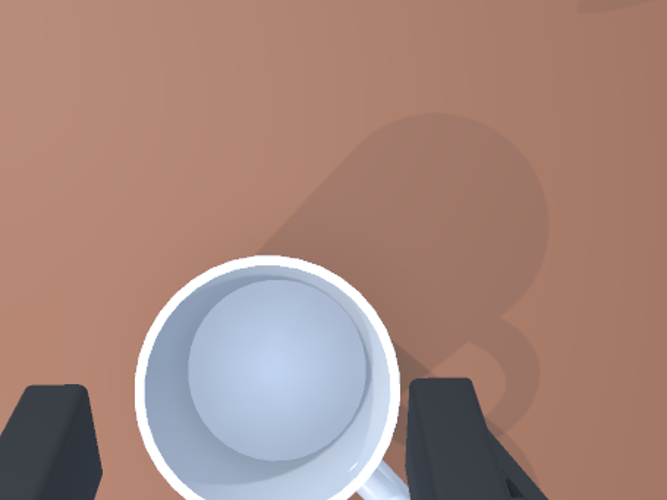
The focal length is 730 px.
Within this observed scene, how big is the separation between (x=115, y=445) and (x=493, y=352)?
0.546 feet

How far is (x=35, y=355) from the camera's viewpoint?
1.025ft

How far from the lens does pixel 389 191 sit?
32.6cm

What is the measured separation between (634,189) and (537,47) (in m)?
0.077

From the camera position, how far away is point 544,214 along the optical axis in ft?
1.075

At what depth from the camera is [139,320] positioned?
1.036ft

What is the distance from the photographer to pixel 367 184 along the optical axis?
326 millimetres

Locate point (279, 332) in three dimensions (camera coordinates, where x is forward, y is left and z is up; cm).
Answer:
(31.4, 2.3, -3.5)

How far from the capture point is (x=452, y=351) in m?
0.320

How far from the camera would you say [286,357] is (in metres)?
0.313

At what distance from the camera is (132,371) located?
31.4cm

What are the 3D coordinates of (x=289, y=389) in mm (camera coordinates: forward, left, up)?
(312, 19, -59)

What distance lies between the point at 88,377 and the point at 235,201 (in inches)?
3.87

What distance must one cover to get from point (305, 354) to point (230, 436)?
0.046 meters
